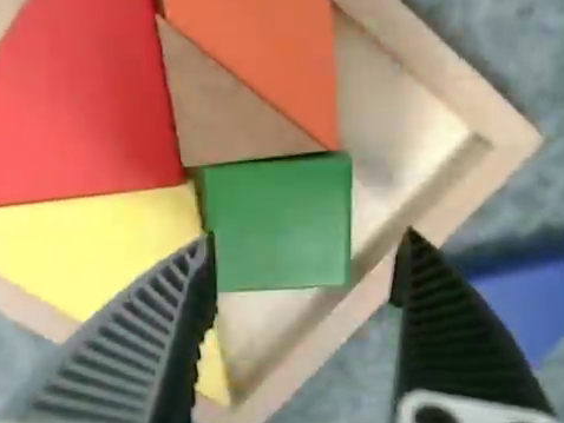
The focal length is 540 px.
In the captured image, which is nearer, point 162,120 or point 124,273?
point 162,120

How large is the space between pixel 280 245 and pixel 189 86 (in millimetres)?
42

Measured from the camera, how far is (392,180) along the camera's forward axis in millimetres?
127

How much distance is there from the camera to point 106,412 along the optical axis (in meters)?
0.081

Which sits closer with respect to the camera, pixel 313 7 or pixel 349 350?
pixel 313 7

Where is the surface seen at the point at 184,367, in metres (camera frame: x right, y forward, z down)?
(-0.018, 0.099, 0.028)

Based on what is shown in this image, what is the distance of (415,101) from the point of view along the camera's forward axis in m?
0.119

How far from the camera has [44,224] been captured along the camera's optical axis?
0.420ft

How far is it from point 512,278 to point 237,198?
0.072 meters

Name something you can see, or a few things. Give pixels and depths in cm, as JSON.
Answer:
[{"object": "green square", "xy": [277, 222], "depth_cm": 12.2}, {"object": "tray", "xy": [440, 73], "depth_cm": 11.2}]

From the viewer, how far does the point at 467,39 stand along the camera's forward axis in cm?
11.5

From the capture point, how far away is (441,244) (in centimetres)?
13.2

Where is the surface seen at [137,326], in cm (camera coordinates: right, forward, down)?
(-2.6, 9.5, 2.0)

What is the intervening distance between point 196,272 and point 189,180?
0.026 m

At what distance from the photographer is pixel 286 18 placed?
0.106m

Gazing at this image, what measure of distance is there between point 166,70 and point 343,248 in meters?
0.056

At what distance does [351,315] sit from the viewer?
13.9cm

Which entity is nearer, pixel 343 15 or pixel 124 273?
pixel 343 15
